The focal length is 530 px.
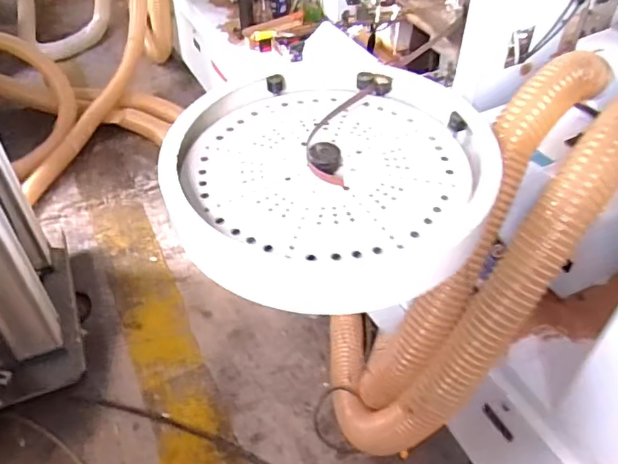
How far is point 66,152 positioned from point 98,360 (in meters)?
1.064

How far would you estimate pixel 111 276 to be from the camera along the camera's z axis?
75.29 inches

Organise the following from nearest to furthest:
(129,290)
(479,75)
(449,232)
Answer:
(449,232) < (479,75) < (129,290)

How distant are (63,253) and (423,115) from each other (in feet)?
4.634

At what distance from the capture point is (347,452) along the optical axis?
1.534 metres

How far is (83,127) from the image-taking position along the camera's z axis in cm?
236.5

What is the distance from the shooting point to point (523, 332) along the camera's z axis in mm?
1082

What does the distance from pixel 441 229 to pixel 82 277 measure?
147.0 centimetres

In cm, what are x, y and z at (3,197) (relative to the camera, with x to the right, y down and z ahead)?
(-85.8, -9.8, 148.8)

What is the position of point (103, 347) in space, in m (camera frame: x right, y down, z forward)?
(-0.651, 0.365, 1.675)

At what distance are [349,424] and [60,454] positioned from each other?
820mm

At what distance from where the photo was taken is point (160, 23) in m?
2.495

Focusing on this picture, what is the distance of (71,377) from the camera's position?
157.8cm

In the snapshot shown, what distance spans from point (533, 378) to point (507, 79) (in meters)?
0.718

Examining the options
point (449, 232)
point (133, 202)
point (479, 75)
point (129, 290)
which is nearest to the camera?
point (449, 232)

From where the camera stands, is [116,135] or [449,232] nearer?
[449,232]

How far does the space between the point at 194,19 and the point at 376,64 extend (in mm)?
960

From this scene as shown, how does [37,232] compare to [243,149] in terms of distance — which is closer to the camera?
[243,149]

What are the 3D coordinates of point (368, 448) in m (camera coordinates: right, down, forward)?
(0.157, 0.569, 1.405)

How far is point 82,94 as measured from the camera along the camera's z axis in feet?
7.978

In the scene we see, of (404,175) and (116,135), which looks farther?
(116,135)

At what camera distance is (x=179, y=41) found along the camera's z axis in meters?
2.498

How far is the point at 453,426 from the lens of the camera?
1.412 metres
